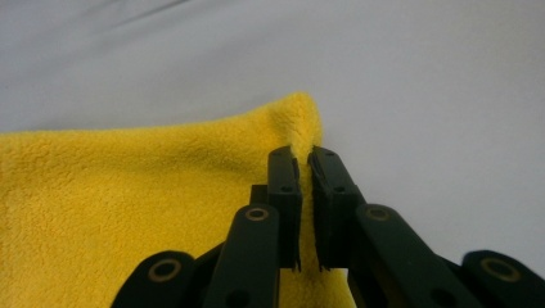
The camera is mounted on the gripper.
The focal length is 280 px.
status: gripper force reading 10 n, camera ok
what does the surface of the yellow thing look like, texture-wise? it looks soft and fuzzy, with a fine nubbly pile.
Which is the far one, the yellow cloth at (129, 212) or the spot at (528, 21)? The spot at (528, 21).
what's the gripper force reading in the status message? 10 n
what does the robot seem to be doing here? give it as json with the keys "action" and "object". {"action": "gripping by a corner", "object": "yellow cloth"}
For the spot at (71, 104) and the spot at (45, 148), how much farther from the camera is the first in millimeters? 26 millimetres.
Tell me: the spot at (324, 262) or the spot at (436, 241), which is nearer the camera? The spot at (324, 262).
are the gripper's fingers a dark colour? yes, they're black or close to it.
